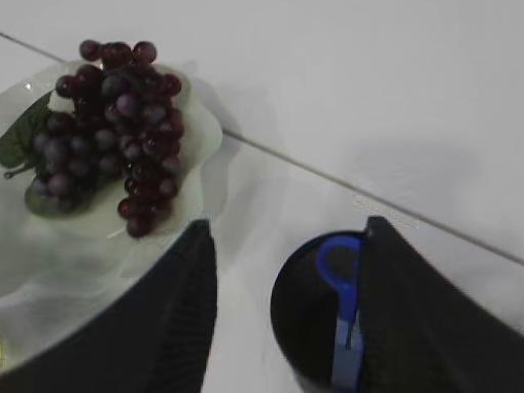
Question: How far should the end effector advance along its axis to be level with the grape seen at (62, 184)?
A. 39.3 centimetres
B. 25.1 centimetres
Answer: B. 25.1 centimetres

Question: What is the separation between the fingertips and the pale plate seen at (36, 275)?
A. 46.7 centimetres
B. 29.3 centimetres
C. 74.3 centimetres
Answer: B. 29.3 centimetres

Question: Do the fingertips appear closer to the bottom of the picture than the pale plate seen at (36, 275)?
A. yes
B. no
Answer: B. no

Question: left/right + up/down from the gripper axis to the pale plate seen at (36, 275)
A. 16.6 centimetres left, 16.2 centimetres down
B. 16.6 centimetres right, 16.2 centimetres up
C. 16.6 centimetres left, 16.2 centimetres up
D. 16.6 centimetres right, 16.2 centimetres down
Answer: A. 16.6 centimetres left, 16.2 centimetres down

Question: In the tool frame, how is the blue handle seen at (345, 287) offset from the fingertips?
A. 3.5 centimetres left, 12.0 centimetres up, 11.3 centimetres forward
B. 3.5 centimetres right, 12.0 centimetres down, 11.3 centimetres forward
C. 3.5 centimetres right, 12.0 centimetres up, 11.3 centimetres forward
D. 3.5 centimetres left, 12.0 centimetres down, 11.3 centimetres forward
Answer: B. 3.5 centimetres right, 12.0 centimetres down, 11.3 centimetres forward

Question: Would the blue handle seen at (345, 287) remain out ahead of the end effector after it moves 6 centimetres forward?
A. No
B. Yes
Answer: B. Yes

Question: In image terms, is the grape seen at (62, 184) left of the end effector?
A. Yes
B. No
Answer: A. Yes

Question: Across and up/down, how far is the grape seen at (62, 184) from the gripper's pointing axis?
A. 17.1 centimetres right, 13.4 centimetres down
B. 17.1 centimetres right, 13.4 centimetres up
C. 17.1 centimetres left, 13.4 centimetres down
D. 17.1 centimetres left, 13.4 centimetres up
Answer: C. 17.1 centimetres left, 13.4 centimetres down

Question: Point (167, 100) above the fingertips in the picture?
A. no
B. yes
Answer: B. yes

